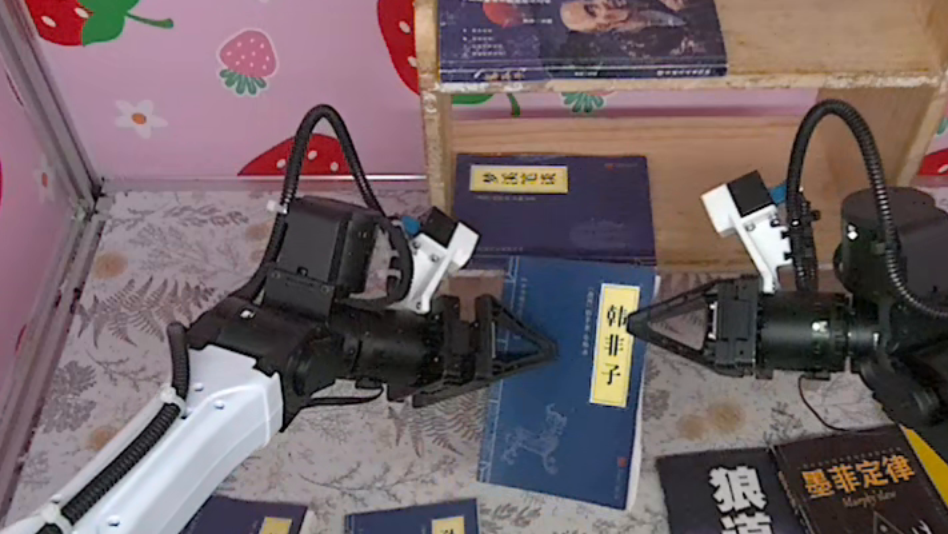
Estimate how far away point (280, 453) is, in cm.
100.3
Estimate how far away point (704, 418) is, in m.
1.03
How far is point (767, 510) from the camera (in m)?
0.94
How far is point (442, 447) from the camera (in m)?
1.01
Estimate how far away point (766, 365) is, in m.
0.69
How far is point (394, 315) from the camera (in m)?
0.72
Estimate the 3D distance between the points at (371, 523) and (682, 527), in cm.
30.0
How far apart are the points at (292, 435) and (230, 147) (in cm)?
42.5
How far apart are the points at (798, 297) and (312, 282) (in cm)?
33.6
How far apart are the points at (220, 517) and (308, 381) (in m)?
0.40
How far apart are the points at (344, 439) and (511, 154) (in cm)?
34.1
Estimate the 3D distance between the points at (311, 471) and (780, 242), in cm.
53.2
